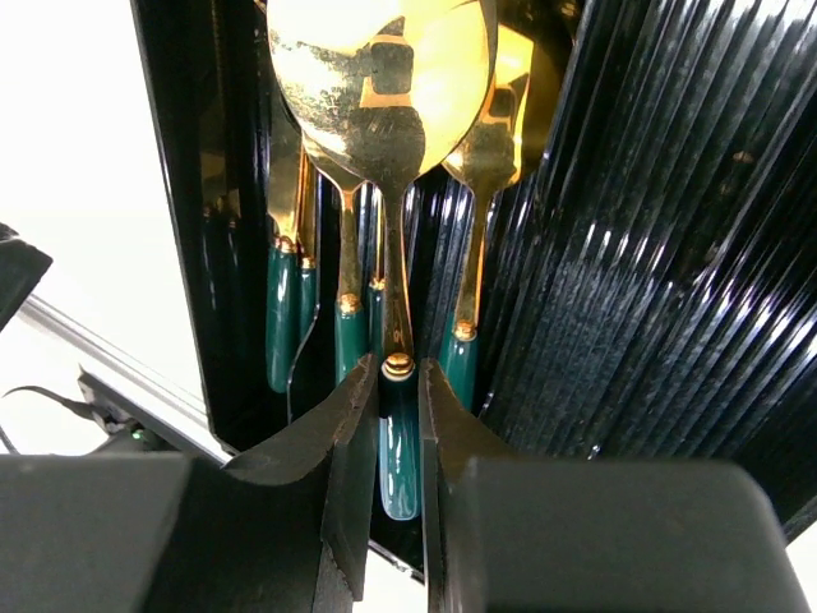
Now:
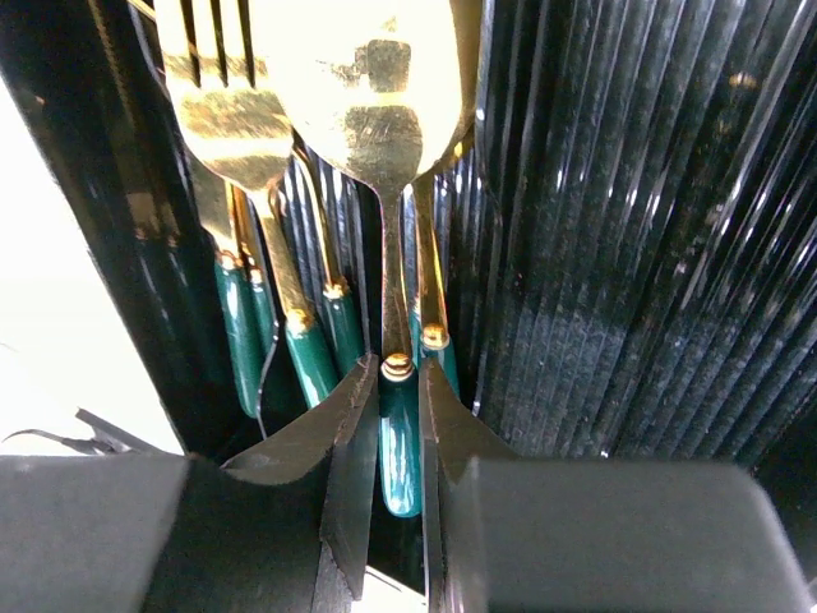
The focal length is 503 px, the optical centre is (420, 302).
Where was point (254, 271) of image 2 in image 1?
[305, 258]
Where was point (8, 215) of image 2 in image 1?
[62, 179]
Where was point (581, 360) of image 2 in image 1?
[585, 368]
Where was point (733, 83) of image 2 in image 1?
[735, 159]
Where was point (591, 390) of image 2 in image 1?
[589, 395]
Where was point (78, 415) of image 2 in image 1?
[82, 378]
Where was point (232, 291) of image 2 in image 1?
[284, 274]
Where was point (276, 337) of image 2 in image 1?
[316, 318]
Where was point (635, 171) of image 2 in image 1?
[651, 216]
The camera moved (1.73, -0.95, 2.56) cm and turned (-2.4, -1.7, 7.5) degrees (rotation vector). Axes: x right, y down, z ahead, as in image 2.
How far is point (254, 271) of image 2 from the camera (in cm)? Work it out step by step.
Match in image 1: (305, 258)
Lens distortion: small
Corrected for the turn = (305, 258) rotated by (2.4, 1.7, -7.5) degrees = (314, 252)
Shift in x = 314 - 254 = 60 px
Pixels from centre = 314 - 420 = -106 px
Depth = (focal length · move right - pixels from centre · move ahead) / shift = (503 · 1.73 - (-106) · 2.56) / 60 = (870.19 - (-271.36)) / 60 = 1141.55 / 60 = 19.0 cm
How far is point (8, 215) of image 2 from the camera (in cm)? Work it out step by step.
Match in image 1: (62, 179)
Lens distortion: small
Corrected for the turn = (62, 179) rotated by (2.4, 1.7, -7.5) degrees = (67, 206)
Shift in x = 67 - 8 = 59 px
Pixels from centre = 67 - 420 = -353 px
Depth = (focal length · move right - pixels from centre · move ahead) / shift = (503 · 1.73 - (-353) · 2.56) / 59 = (870.19 - (-903.68)) / 59 = 1773.87 / 59 = 30.1 cm
